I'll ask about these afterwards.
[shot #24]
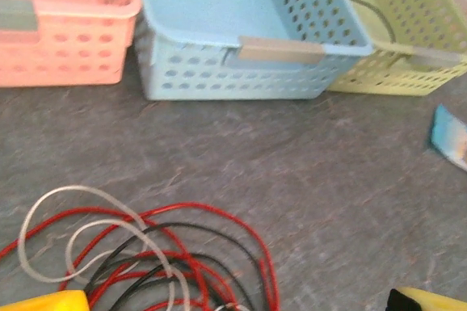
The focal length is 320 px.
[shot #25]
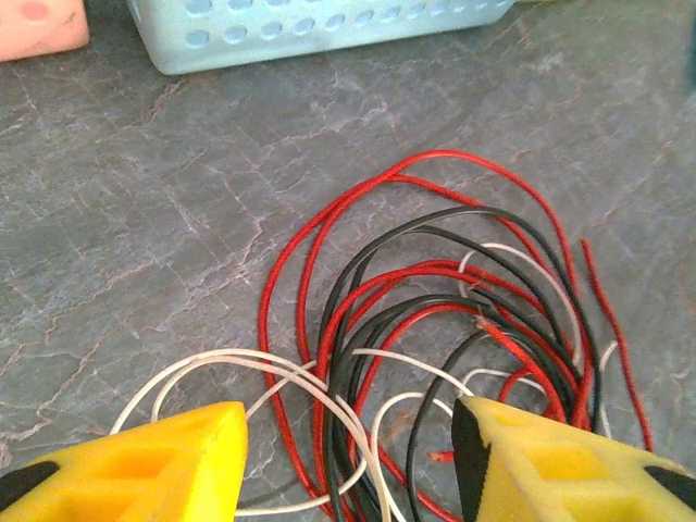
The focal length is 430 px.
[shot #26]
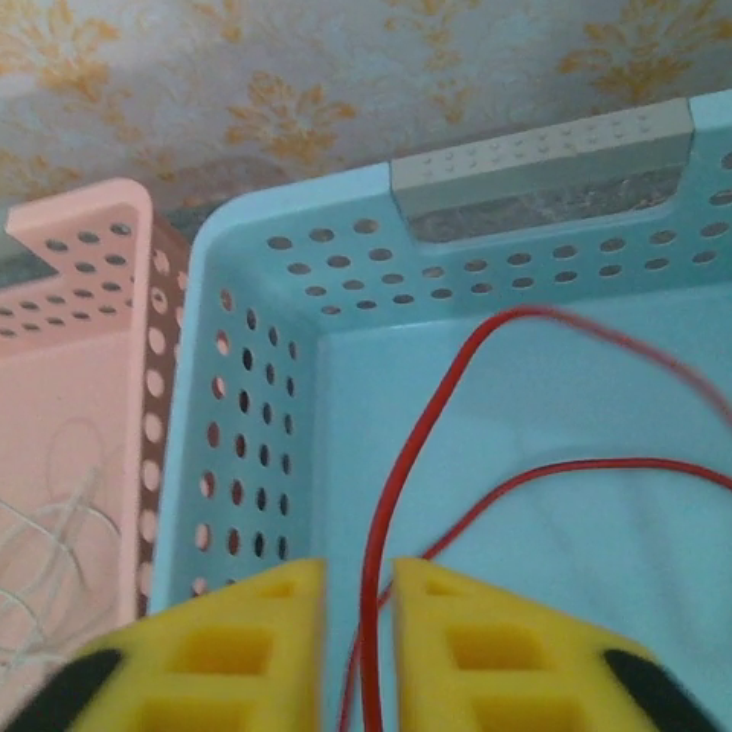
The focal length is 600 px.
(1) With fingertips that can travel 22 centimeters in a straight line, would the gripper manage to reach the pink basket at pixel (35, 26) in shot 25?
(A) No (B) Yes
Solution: (B)
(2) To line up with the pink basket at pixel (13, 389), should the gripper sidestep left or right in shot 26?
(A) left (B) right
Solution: (A)
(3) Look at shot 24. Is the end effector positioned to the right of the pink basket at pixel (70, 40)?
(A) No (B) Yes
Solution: (B)
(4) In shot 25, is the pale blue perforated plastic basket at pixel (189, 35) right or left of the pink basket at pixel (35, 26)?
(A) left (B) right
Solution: (B)
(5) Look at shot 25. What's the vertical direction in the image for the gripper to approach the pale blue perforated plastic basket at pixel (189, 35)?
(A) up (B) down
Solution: (A)
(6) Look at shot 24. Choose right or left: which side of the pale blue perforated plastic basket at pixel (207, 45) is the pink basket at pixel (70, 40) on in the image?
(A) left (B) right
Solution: (A)
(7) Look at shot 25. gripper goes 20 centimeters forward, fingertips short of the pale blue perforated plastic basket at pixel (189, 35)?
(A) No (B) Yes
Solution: (A)
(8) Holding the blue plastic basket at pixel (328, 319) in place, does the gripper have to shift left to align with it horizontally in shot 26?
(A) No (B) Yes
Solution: (B)
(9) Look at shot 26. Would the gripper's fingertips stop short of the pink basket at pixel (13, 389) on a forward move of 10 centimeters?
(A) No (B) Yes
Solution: (B)
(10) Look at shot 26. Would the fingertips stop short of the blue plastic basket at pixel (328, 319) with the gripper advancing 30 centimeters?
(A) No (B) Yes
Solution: (A)
